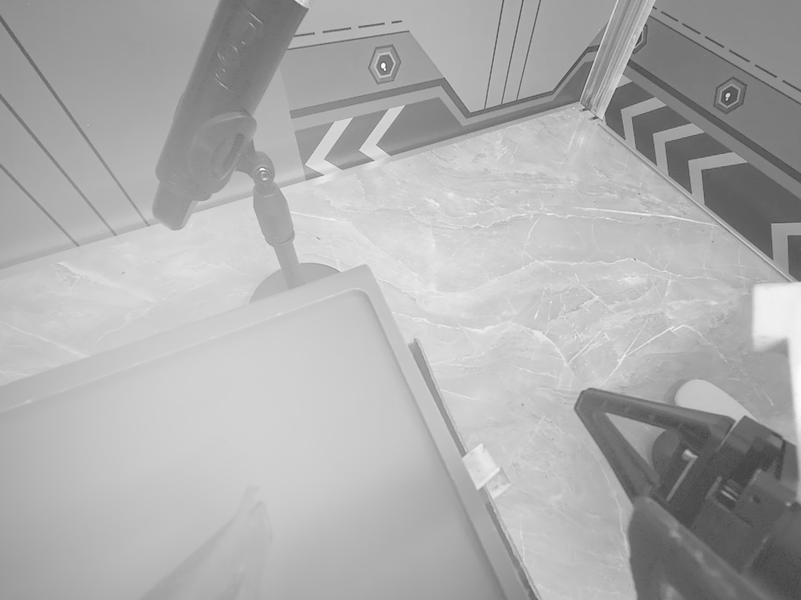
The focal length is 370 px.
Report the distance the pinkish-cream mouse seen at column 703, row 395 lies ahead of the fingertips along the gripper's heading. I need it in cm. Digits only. 24.8
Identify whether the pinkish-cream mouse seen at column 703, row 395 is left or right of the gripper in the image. right
